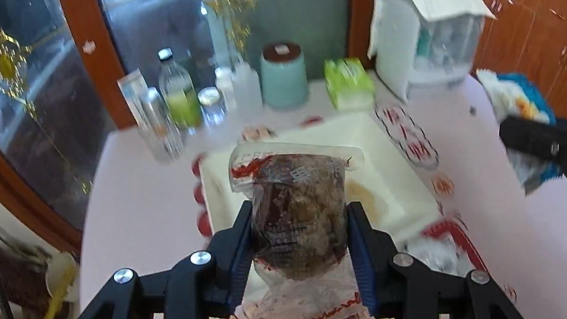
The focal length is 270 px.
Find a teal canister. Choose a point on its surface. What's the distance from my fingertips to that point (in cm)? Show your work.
Where the fingertips would meet: pixel (297, 211), depth ≈ 13.1 cm
Teal canister: pixel (285, 74), depth ≈ 57.3 cm
Ahead = object depth - fingertip depth = 57.3 - 13.1 = 44.2 cm
Right of the fingertips ≈ -2.8 cm
Down from the fingertips ≈ -18.4 cm
Total distance = √(ahead² + right² + down²) = √(44.2² + (-2.8)² + (-18.4)²) = 48.0 cm
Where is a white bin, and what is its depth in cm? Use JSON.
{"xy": [390, 169], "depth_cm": 45.2}
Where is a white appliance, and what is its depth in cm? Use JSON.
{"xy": [429, 36], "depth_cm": 51.8}
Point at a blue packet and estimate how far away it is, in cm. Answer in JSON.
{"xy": [520, 105], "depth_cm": 10.4}
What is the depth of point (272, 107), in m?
0.64
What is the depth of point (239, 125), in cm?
61.0
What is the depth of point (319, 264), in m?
0.10
